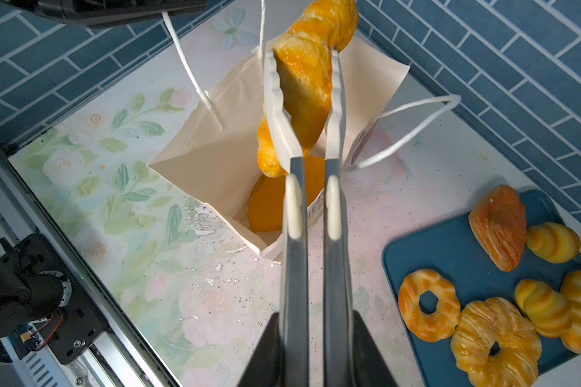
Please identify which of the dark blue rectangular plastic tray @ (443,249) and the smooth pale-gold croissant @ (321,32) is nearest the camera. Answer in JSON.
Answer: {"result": "smooth pale-gold croissant"}
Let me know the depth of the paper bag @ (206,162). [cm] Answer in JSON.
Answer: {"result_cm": 24.5}
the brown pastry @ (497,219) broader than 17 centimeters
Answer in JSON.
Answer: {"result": false}
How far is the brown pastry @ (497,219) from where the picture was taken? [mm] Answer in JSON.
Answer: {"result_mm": 431}
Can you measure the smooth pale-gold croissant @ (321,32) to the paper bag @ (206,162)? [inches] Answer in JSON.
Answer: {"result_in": 6.3}
